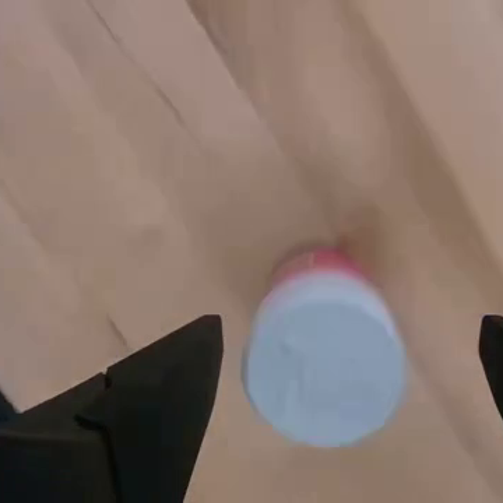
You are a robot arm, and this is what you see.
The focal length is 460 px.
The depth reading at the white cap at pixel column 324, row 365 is 10.0 centimetres.
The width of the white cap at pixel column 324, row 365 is 3.6 centimetres.
